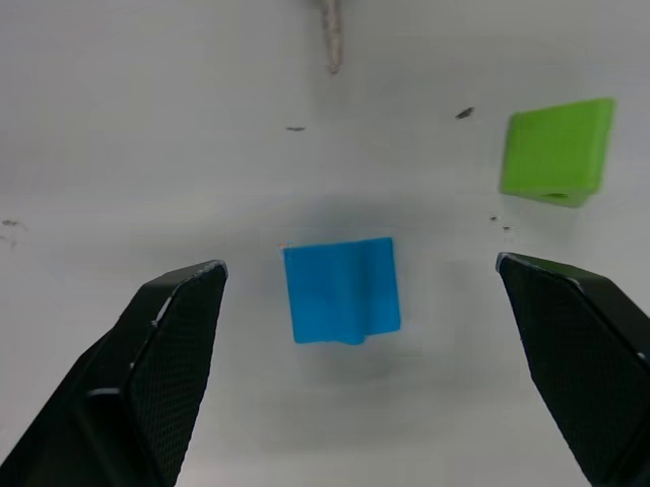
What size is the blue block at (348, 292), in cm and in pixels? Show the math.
Real size ≈ 3.2 cm
Edge pixels: (290, 299), (396, 288)
Size in the image = sqrt((396 - 290)^2 + (299 - 288)^2) = 107 px
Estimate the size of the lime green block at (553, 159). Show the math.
Real size ≈ 3.2 cm
Edge pixels: (546, 201), (564, 105)
Size in the image = sqrt((564 - 546)^2 + (201 - 105)^2) = 98 px
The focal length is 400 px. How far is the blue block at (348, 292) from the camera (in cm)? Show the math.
Distance = focal length * real size / size in the image = 400 * 3.2 / 107 = 12.0 cm
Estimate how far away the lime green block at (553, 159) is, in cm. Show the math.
Distance = focal length * real size / size in the image = 400 * 3.2 / 98 = 13.1 cm
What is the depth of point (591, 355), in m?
0.07
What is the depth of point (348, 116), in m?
0.14
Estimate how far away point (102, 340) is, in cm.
6.3
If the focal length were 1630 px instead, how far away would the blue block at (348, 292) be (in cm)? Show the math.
Distance = focal length * real size / size in the image = 1630 * 3.2 / 107 = 48.7 cm
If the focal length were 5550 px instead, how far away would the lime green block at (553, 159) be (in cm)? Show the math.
Distance = focal length * real size / size in the image = 5550 * 3.2 / 98 = 181.2 cm
